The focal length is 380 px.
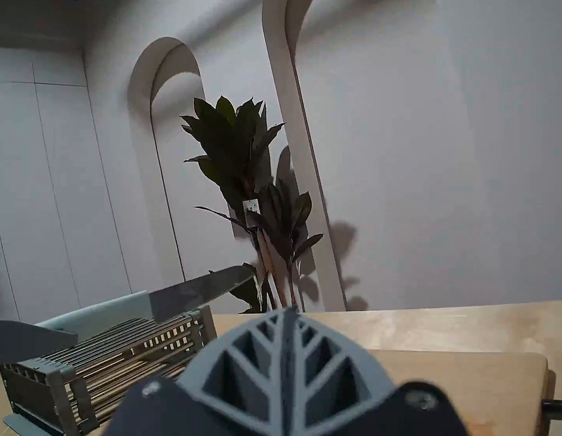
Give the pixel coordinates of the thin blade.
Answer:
[196, 292]

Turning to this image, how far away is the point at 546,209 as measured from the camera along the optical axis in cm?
120.9

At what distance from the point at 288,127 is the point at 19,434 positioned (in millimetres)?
1615

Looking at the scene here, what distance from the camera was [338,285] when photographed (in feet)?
6.314

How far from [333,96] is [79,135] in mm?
1946

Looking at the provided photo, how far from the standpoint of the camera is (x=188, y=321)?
512 mm

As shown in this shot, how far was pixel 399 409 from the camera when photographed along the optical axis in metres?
0.072

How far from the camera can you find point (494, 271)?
58.89 inches

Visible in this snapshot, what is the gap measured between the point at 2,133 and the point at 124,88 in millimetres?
849

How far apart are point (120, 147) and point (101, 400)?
8.398 feet

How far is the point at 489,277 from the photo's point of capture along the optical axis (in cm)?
151.1

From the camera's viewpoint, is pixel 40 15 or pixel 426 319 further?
pixel 40 15

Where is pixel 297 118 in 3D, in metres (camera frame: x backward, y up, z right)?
(-1.890, 0.495, 0.081)

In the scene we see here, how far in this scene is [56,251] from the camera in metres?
2.443

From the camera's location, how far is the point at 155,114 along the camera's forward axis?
269.8 cm

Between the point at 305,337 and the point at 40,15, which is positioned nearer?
the point at 305,337

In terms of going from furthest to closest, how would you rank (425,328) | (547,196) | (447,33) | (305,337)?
(447,33) → (547,196) → (425,328) → (305,337)

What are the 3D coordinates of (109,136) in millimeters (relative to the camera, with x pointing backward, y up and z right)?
(-2732, 597, -1260)
